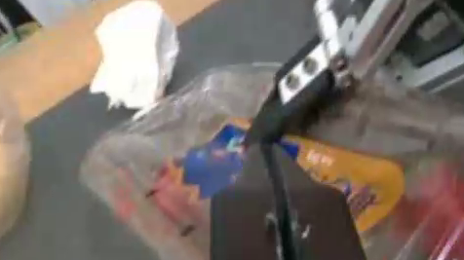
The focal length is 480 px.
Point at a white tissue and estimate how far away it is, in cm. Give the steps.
Position in the image: (137, 36)
Edges: (103, 50), (175, 59)
Size in the image = sqrt((175 - 103)^2 + (59 - 50)^2) = 73 px
Physical size ≈ 5.6 cm
Depth = focal length * physical size / size in the image = 480 * 5.6 / 73 = 36.8 cm
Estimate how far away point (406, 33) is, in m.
0.189
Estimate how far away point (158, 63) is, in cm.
35.0
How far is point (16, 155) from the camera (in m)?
0.304
